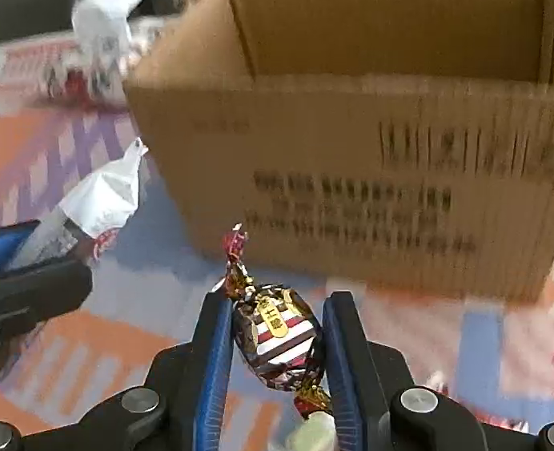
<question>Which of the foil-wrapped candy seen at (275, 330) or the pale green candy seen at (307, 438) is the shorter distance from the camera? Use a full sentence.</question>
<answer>From the camera's viewpoint, the closer of the foil-wrapped candy seen at (275, 330) and the pale green candy seen at (307, 438) is the foil-wrapped candy.</answer>
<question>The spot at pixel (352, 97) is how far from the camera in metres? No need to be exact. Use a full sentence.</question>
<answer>From where the picture was taken, the spot at pixel (352, 97) is about 0.20 m away.</answer>
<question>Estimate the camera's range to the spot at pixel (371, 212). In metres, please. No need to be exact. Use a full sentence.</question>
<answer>From where the picture was taken, the spot at pixel (371, 212) is about 0.25 m away.</answer>
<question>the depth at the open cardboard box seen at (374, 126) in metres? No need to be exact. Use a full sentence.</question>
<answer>The picture puts the open cardboard box seen at (374, 126) at a depth of 0.21 m.</answer>
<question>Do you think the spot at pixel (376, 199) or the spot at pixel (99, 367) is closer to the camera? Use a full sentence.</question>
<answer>Between the spot at pixel (376, 199) and the spot at pixel (99, 367), the one closer to the camera is the spot at pixel (376, 199).</answer>
